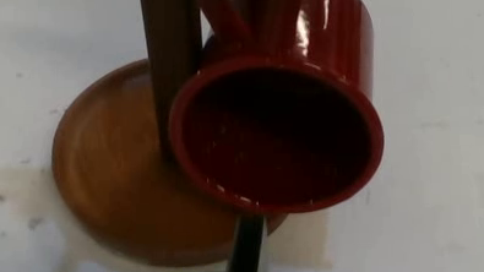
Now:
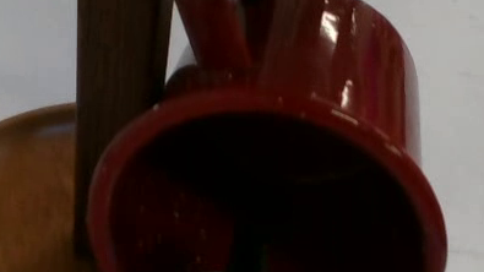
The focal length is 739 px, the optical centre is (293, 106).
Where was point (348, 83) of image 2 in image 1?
[310, 38]
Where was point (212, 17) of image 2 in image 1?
[222, 12]
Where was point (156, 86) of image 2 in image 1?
[196, 53]
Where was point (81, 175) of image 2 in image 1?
[160, 112]
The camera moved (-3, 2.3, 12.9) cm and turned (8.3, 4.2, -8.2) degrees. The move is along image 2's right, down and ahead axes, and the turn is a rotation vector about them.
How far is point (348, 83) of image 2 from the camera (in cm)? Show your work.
Match in image 1: (310, 38)
Lens distortion: small
With the camera's turn undone = (310, 38) rotated by (-8.3, -4.2, 8.2) degrees = (258, 144)
Parallax in x = 258 − 348 = -90 px
Pixels from centre = 258 − 293 = -35 px
Depth = (focal length × move right − pixels from centre × move ahead) ÷ parallax = (739 × (-3) − (-35) × 12.9) ÷ (-90) = (-2217 − (-451.5)) ÷ (-90) = -1765.5 ÷ (-90) = 19.6 cm
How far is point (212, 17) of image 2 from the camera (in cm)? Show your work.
Match in image 1: (222, 12)
Lens distortion: small
With the camera's turn undone = (222, 12) rotated by (-8.3, -4.2, 8.2) degrees = (174, 106)
Parallax in y = 106 − 17 = 89 px
Pixels from centre = 106 − 106 = 0 px
Depth = (focal length × move down − pixels from centre × move ahead) ÷ parallax = (739 × 2.3 − 0 × 12.9) ÷ 89 = (1699.7 − 0) ÷ 89 = 1699.7 ÷ 89 = 19.1 cm
